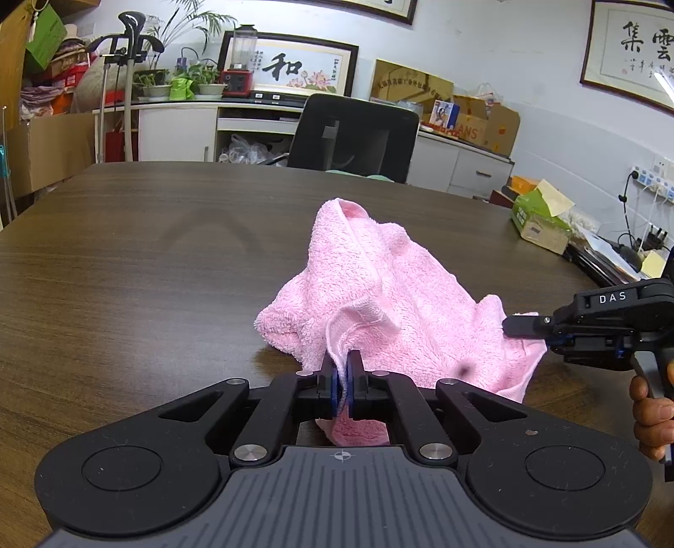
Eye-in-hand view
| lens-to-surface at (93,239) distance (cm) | 23.1 |
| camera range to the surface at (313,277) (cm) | 17.1 |
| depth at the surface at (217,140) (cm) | 124.4 |
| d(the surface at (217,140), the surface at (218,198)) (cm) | 114.4 |
